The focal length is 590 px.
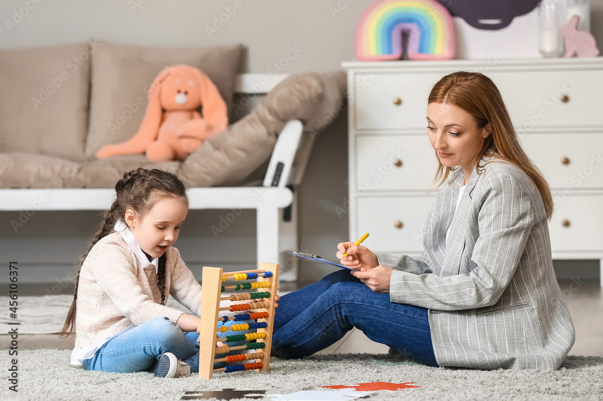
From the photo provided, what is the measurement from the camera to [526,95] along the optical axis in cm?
218

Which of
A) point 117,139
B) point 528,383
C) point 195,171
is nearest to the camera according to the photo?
point 528,383

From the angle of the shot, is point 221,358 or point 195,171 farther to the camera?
point 195,171

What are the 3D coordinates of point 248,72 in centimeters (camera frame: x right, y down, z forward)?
(-23, -57, 263)

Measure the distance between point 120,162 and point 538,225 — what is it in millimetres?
1536

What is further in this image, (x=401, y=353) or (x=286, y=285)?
(x=286, y=285)

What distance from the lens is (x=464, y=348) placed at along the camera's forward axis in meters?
1.02

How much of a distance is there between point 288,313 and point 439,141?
1.51 feet

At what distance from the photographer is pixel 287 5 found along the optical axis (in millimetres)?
2615

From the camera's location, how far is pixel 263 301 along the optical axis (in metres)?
1.09

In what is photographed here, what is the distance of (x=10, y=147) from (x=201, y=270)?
3.00 feet

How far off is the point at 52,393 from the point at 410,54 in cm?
183

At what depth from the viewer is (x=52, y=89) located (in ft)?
8.19

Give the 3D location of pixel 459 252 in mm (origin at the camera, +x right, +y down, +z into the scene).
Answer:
(278, 92, 1050)

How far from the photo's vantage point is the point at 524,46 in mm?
2463

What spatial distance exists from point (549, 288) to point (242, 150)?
1.23 m

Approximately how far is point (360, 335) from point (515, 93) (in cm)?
119

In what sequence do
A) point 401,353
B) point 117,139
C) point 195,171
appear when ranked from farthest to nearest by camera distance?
1. point 117,139
2. point 195,171
3. point 401,353

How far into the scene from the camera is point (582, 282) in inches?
93.7

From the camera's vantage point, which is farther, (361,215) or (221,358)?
(361,215)

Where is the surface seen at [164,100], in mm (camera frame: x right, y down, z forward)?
(-543, -397, 2363)

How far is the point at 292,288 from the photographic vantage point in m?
2.19

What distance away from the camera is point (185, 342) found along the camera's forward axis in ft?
3.44
